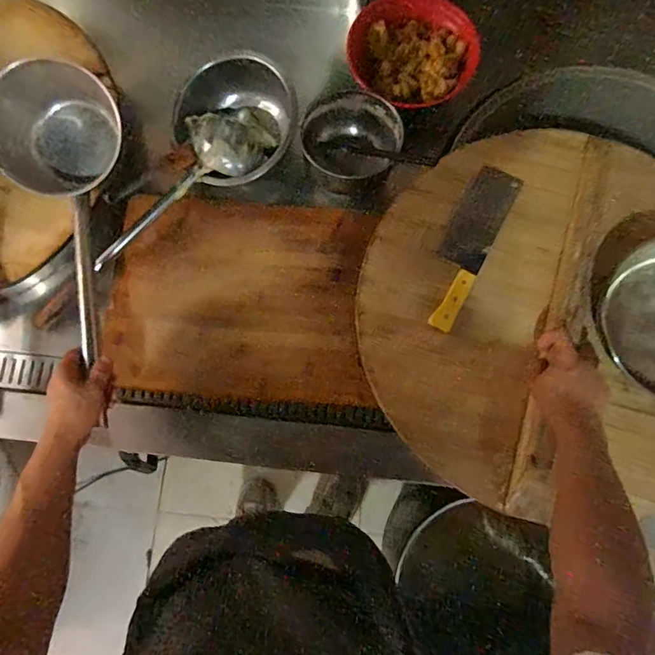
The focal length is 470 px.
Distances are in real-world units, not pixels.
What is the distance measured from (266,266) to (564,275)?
447mm

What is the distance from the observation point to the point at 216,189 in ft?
2.42

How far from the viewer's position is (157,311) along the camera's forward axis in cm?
74.4

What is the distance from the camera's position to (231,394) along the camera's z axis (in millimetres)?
740

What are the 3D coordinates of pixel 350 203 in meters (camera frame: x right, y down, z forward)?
(0.036, -0.199, 0.752)

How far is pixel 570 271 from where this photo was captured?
2.165 feet

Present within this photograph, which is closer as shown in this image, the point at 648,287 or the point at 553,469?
the point at 553,469

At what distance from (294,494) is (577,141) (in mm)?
1196

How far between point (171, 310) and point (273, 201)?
241 mm

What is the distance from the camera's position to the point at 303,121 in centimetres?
75.2

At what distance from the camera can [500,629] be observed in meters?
0.83

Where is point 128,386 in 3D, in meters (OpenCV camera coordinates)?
(-0.310, 0.092, 0.725)

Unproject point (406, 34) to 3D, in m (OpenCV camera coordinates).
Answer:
(0.133, -0.497, 0.792)

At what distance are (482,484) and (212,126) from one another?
2.210 feet

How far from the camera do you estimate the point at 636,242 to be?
0.63 m

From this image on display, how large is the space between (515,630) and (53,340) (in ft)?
3.02

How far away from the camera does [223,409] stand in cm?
74.0

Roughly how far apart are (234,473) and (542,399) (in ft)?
3.58

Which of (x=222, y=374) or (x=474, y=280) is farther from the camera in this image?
(x=222, y=374)

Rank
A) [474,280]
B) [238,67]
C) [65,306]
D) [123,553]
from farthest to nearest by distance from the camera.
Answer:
[123,553], [238,67], [65,306], [474,280]

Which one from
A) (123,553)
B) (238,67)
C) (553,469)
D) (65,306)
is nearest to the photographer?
(553,469)

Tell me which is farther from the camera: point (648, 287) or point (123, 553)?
point (123, 553)

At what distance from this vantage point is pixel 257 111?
2.610ft
